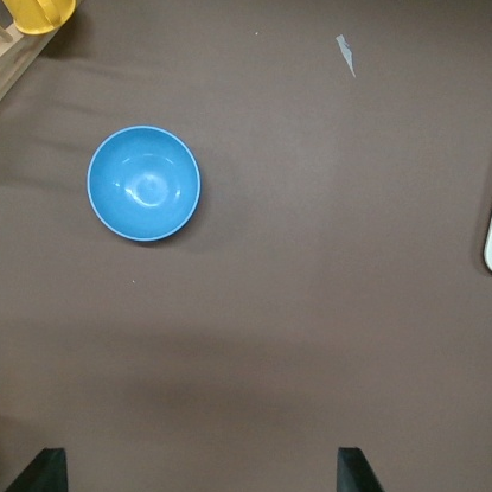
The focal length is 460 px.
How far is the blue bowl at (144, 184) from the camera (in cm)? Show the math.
Actual size ≈ 13.6 cm
Edges: (144, 126), (144, 241)
Size in the image = 241 − 126 = 115 px
Depth = focal length × actual size ÷ size in the image = 460 × 13.6 ÷ 115 = 54.4 cm
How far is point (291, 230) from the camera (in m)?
0.600
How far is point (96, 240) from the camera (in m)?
0.601
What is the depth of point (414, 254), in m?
0.604
